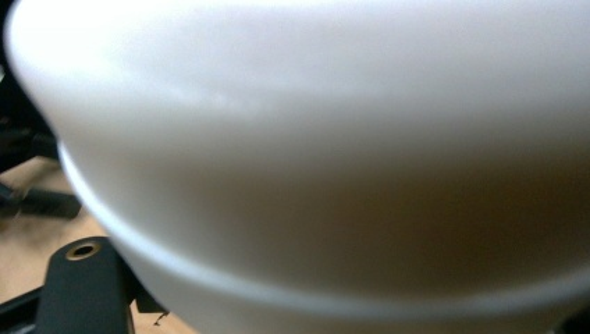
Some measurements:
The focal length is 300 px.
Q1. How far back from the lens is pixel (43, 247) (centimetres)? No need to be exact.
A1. 25 cm.

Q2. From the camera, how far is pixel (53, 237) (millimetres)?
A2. 253 mm.

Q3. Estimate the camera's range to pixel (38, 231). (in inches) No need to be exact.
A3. 10 in.

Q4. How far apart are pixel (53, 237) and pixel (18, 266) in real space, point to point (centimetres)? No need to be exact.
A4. 3 cm.

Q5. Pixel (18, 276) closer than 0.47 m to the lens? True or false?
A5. True.

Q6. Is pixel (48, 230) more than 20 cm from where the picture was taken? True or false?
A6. True.

